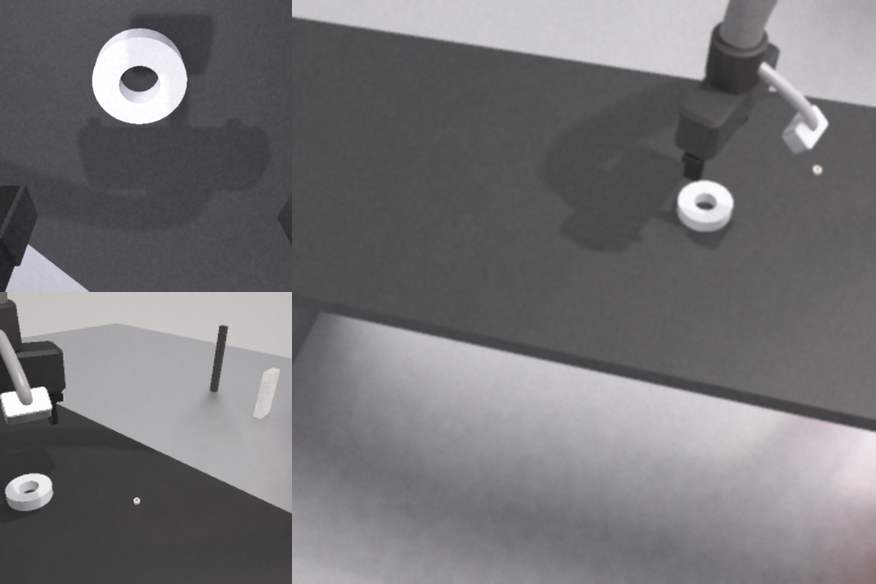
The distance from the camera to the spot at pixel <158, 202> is 12.7 inches.
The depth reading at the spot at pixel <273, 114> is 9.3 inches.
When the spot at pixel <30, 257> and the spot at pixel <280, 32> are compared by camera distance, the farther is the spot at pixel <30, 257>.
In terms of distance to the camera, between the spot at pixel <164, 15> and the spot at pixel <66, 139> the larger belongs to the spot at pixel <66, 139>.
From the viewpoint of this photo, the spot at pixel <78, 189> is 11.9 inches away.
